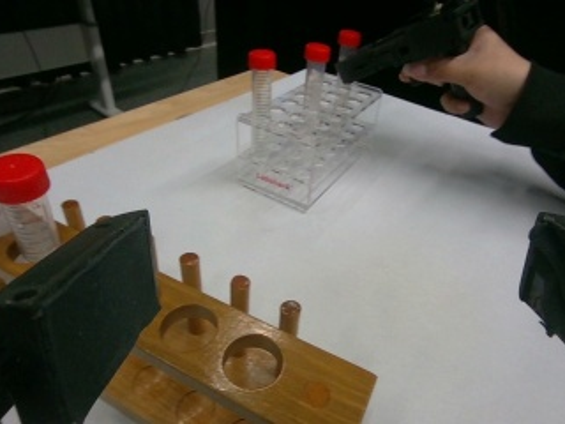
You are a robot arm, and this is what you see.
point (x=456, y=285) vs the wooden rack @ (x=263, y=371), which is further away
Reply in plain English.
Point (x=456, y=285) is the more distant one.
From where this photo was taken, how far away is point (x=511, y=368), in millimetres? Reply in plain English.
It's roughly 241 mm from the lens.
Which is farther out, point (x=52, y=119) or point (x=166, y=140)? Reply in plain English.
Point (x=52, y=119), I'd say.
